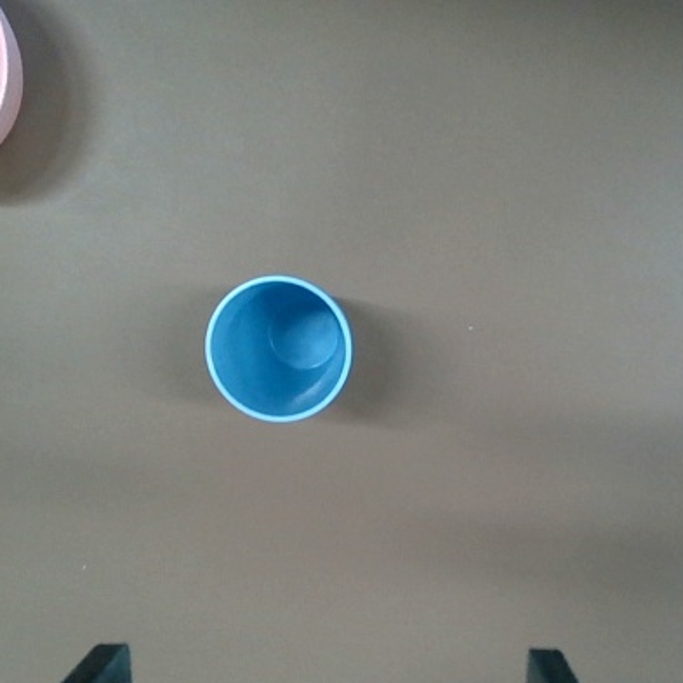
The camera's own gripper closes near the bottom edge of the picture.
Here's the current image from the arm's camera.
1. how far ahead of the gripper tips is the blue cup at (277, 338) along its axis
About 31.2 cm
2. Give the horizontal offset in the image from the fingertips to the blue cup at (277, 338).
5.7 cm to the left
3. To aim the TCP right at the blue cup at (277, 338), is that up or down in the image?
Up
